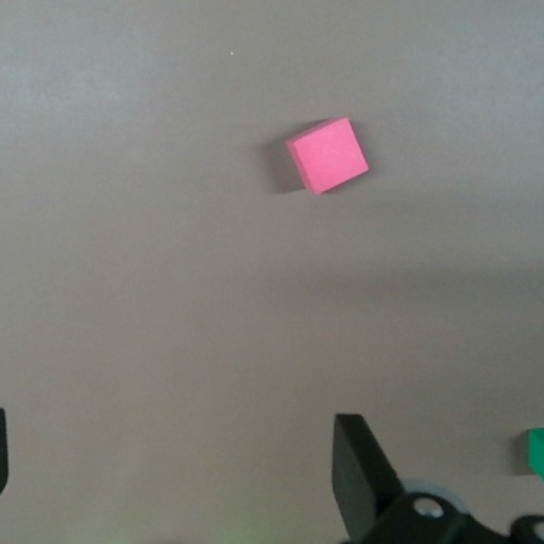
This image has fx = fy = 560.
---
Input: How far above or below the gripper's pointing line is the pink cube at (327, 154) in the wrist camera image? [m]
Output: 0.108 up
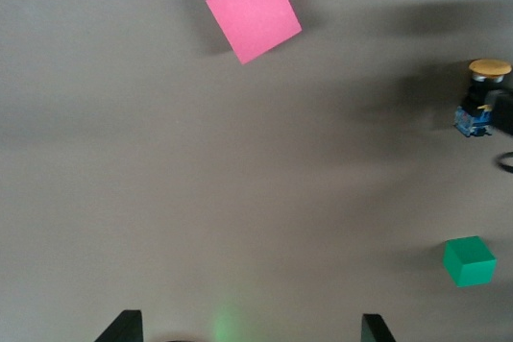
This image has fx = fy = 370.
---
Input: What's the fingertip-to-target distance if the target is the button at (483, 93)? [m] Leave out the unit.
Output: 0.363
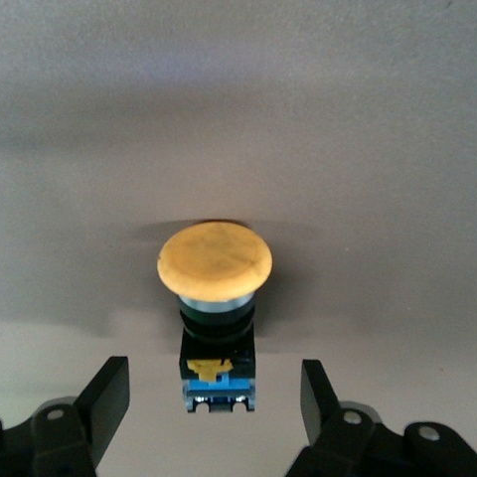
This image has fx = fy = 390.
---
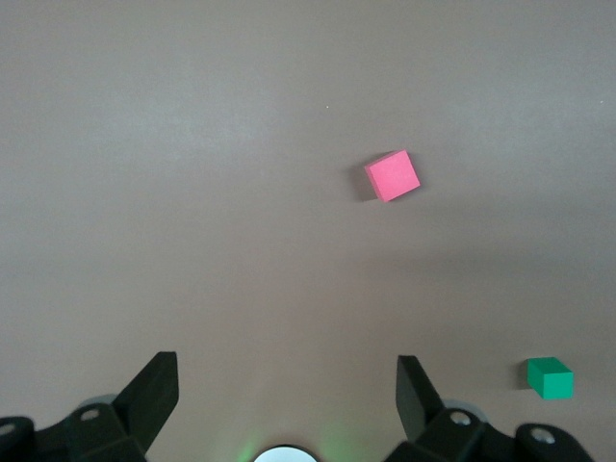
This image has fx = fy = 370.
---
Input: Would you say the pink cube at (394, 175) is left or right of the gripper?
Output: right
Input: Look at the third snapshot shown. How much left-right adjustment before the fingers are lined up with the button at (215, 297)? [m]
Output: 0.003 right
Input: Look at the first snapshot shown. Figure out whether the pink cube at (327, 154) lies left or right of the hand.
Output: right
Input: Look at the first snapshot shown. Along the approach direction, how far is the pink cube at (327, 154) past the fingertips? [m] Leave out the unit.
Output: 0.410
